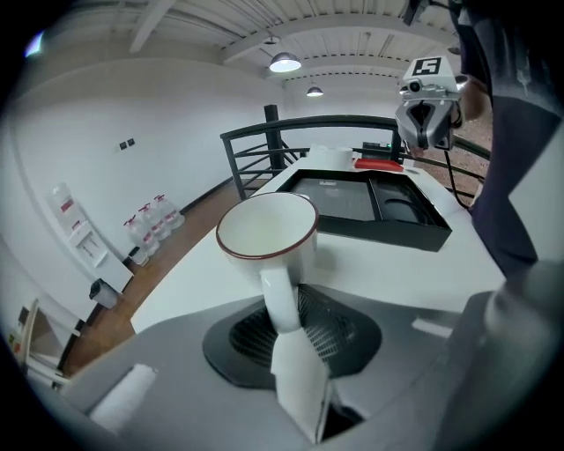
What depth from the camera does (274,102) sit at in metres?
3.46

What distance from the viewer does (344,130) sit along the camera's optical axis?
371.1cm

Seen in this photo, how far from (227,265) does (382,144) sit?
539.7cm

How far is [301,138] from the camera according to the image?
4308 mm

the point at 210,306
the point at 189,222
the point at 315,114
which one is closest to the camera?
the point at 210,306

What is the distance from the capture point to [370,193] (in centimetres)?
28.5

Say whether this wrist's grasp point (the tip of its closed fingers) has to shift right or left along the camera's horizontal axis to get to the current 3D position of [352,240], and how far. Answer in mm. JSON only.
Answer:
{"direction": "right", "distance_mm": 104}

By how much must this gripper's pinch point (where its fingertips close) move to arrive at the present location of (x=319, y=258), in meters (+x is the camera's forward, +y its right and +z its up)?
(0.082, 0.042, 0.000)

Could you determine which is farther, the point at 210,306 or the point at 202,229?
the point at 202,229

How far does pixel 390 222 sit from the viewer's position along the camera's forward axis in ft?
0.54

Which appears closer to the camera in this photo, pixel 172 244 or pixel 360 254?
pixel 360 254

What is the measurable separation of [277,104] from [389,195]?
5182 mm

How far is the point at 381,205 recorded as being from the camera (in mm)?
222

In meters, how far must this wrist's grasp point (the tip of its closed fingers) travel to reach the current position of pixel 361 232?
0.15

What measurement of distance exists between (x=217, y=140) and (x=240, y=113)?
0.99 meters

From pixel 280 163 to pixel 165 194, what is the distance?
201.5 centimetres

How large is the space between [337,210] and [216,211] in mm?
2201

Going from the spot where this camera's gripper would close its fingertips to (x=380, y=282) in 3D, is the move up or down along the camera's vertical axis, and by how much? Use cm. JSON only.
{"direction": "down", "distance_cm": 2.5}

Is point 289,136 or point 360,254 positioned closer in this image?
point 360,254

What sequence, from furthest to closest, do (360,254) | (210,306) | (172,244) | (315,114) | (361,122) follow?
(315,114) > (172,244) > (361,122) > (360,254) > (210,306)

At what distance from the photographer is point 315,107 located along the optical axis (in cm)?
379.4

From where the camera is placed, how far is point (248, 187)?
145.6cm

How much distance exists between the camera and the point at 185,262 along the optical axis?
0.21 meters

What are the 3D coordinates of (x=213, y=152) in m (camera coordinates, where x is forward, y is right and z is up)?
(2.354, -1.477, 1.440)

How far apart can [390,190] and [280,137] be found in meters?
2.17

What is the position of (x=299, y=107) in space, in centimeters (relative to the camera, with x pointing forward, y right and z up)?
(400.3, 48.7, 425.0)

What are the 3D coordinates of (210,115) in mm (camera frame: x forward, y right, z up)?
(1984, -1482, 2104)
